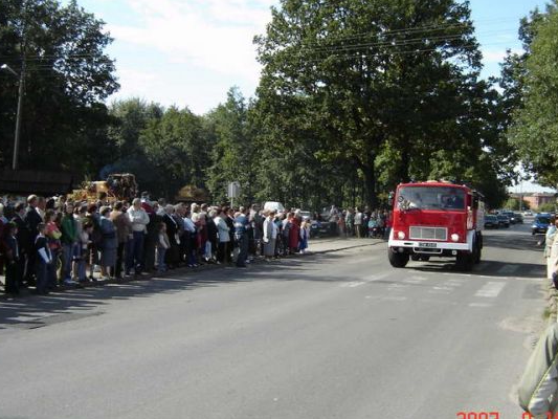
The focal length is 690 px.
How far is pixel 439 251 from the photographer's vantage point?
21.8 metres

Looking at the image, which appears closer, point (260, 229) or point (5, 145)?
point (260, 229)

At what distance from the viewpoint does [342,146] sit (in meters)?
45.9

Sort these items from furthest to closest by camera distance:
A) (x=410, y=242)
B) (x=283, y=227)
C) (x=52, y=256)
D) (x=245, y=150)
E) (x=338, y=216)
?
1. (x=245, y=150)
2. (x=338, y=216)
3. (x=283, y=227)
4. (x=410, y=242)
5. (x=52, y=256)

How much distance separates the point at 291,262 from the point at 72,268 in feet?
28.7

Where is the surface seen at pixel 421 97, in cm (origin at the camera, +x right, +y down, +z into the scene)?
(850, -666, 4125)

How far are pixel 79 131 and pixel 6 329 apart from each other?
4310 centimetres

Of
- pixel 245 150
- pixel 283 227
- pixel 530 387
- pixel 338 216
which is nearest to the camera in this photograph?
pixel 530 387

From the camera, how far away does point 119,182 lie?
36.1 metres

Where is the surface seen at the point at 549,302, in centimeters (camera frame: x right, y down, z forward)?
(580, 199, 1483)

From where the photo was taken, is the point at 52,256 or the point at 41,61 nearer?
the point at 52,256

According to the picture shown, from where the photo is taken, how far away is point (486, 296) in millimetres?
15764

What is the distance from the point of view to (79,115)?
49.7m

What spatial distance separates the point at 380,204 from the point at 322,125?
1742cm

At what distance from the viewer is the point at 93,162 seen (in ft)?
191

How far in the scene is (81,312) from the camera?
11.7m

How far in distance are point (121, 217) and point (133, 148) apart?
61445mm

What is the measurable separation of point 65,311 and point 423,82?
3414 centimetres

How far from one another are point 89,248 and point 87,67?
122 feet

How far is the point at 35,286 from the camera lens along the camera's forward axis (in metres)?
14.5

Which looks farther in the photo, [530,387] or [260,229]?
[260,229]

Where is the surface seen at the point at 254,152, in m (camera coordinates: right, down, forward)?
(-2.42, -5.74, 69.69)

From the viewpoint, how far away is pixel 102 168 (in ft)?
216
